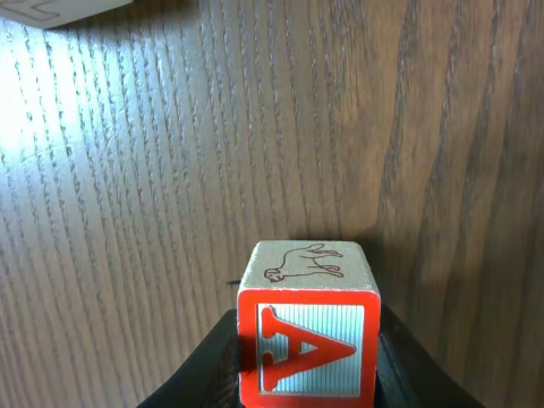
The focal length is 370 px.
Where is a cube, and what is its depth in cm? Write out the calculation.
Pixel: (308, 296)
Opposite edges: (238, 323), (379, 323)
Size in pixels = 379 - 238 = 141 px
Real size: about 2.9 cm
Distance = focal length * real size / size in pixels = 370 * 2.9 / 141 = 7.6 cm
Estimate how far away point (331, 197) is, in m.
0.117
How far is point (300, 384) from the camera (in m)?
0.078
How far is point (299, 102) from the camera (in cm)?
10.9
